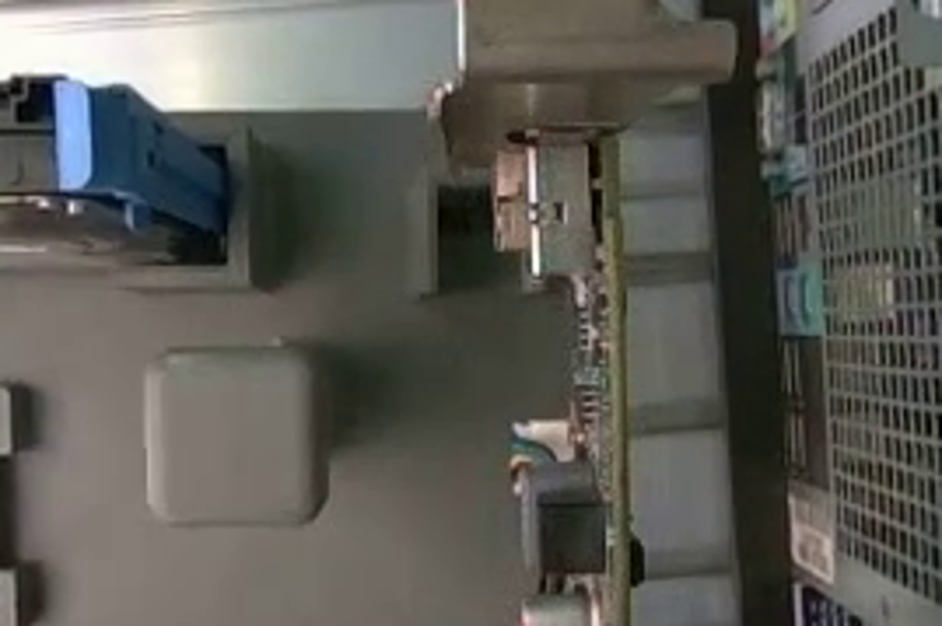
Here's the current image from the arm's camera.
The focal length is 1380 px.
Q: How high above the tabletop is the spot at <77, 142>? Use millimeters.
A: 160
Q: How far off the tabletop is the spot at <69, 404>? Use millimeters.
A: 0
